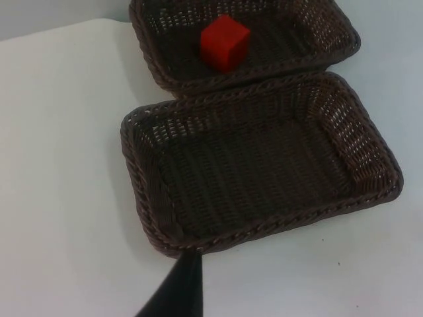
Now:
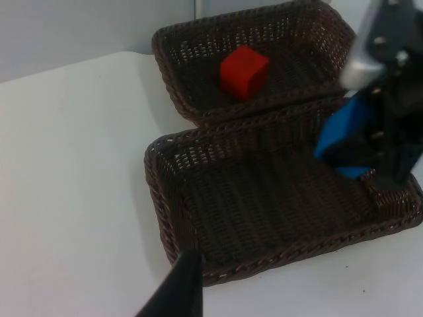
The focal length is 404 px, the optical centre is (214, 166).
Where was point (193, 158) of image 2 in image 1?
[171, 130]
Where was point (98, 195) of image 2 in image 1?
[73, 167]
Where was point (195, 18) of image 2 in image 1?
out of view
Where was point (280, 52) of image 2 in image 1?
[262, 23]
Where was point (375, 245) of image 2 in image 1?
[351, 219]
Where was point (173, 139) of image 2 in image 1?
[151, 110]
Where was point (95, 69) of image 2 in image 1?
[69, 35]
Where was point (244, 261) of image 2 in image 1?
[222, 233]
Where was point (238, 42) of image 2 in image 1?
[219, 12]
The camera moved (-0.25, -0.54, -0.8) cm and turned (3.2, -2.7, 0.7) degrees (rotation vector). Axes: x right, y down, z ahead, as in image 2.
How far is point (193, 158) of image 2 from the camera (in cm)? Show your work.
Same point in image 1: (171, 130)
Lens distortion: small
Without the rotation = (171, 130) rotated by (-3.2, 2.7, -0.7) degrees = (190, 153)
Parallax in y = 153 − 158 = -5 px, too small to triangulate
Depth ≈ 51.9 cm
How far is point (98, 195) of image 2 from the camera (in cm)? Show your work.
Same point in image 1: (73, 167)
Lens distortion: small
Without the rotation = (73, 167) rotated by (-3.2, 2.7, -0.7) degrees = (94, 191)
Parallax in x = 94 − 98 = -4 px, too small to triangulate
Depth ≈ 52.3 cm
